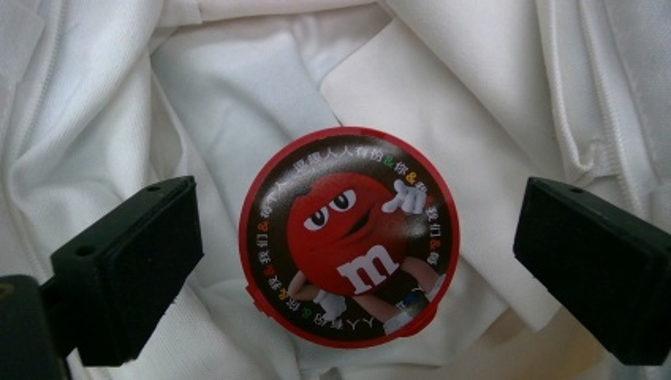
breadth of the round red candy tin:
6.3 centimetres.
